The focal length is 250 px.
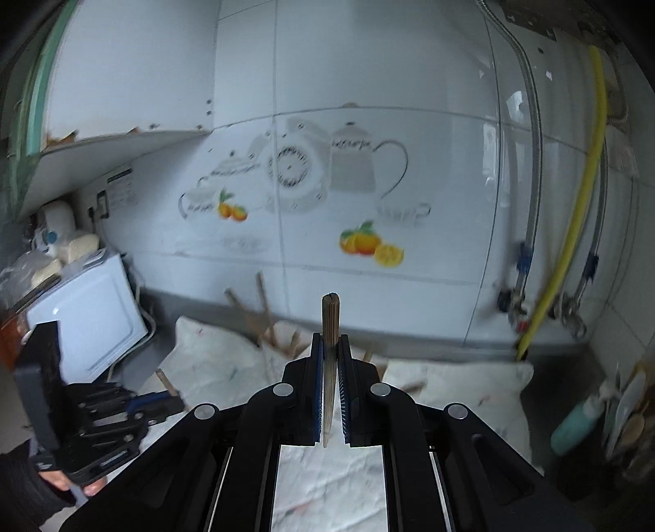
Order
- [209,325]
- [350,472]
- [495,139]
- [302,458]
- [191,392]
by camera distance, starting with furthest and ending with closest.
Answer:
[209,325] → [191,392] → [302,458] → [350,472] → [495,139]

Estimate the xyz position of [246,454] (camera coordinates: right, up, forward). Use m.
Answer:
(-0.021, -0.046, 0.051)

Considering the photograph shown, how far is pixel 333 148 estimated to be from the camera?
0.323 meters

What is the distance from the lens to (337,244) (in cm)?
38.6

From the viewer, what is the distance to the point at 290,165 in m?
0.351

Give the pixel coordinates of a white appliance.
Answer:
(85, 315)

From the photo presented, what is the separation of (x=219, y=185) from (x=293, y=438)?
431mm

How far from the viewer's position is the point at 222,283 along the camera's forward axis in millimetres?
491

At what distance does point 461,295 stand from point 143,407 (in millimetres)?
436

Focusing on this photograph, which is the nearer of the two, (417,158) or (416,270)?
(417,158)

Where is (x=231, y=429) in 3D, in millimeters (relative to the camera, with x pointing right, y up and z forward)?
(-31, -49, 67)

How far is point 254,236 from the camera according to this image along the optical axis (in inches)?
16.56

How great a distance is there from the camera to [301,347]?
39.6 centimetres

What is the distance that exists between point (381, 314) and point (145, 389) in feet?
1.703

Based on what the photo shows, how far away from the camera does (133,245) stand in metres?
0.541

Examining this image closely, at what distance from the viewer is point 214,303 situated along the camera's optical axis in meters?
0.524

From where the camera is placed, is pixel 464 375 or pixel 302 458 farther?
pixel 464 375

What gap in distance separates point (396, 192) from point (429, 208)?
0.168 feet
